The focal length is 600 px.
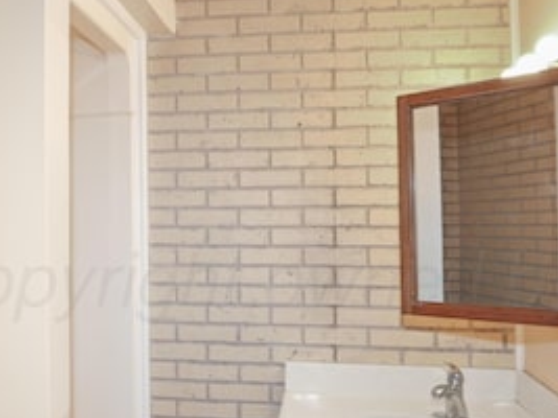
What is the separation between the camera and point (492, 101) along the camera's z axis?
1851 mm

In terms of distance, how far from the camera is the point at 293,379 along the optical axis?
2.37 metres

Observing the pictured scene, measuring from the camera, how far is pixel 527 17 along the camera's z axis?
2.36m

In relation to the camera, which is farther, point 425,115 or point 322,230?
point 322,230

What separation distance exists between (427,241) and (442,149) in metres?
0.30

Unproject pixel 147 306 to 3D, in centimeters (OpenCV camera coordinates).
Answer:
(-55, 41, 243)

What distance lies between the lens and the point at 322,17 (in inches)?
98.7

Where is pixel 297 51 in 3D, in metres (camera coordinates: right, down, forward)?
(0.06, -0.61, 2.50)

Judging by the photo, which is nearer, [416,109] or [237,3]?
[416,109]

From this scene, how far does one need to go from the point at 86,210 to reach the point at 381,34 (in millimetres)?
1368

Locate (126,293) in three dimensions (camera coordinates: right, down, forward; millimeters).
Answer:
(-631, 351, 2400)

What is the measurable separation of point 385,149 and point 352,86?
0.28 metres

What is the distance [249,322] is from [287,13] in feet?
4.07

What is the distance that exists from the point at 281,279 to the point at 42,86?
4.27 feet

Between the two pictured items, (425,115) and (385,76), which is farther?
(385,76)

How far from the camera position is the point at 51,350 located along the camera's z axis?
1345 mm

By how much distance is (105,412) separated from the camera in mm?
2349

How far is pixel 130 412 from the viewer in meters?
2.34

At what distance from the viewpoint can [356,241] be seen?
2.42 metres

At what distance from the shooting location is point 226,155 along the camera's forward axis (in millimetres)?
2475

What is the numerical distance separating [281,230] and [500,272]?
903 mm
